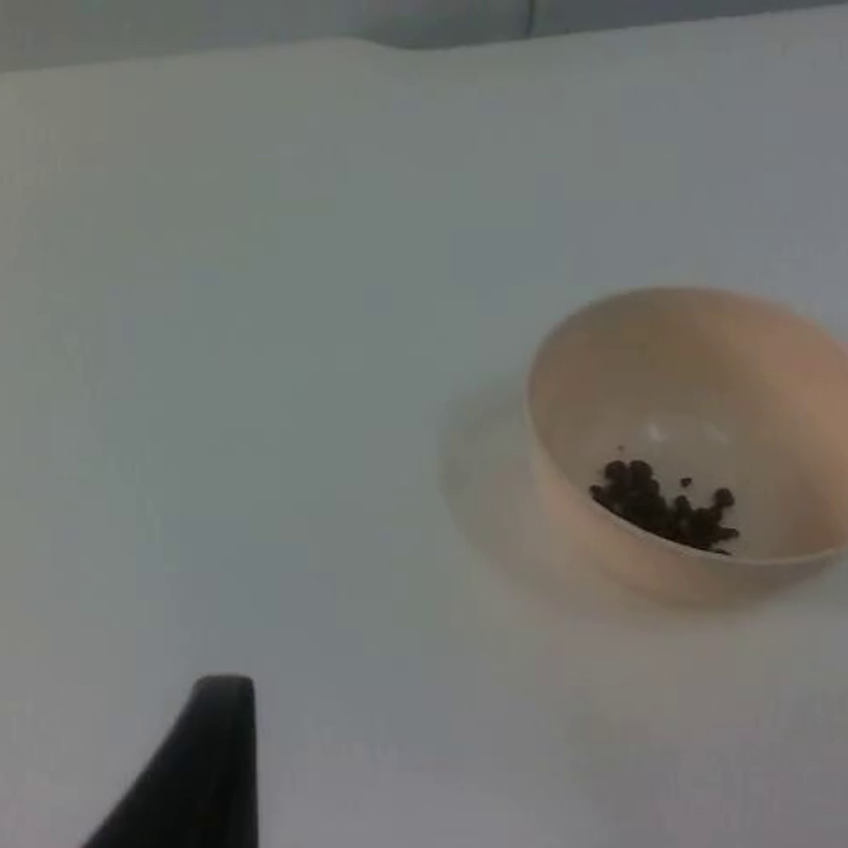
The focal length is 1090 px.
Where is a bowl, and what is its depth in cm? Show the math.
Pixel: (713, 384)
Opposite edges: (687, 288), (687, 600)
Size in pixels = 600 - 288 = 312 px
True size: about 13.9 cm
Distance from the camera = focal length * true size / size in pixels = 1090 * 13.9 / 312 = 48.6 cm
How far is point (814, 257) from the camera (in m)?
0.596
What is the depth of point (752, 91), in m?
0.699
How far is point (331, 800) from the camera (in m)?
0.402
